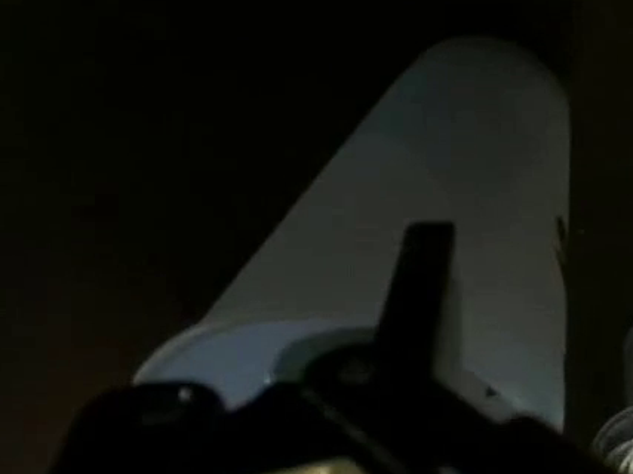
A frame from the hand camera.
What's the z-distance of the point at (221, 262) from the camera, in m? 0.449 m
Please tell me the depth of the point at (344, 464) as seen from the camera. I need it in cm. 11.2 cm
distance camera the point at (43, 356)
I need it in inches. 20.0 in
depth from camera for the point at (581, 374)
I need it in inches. 16.8 in
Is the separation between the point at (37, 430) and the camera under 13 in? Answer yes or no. No
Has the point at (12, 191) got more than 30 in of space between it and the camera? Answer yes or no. No
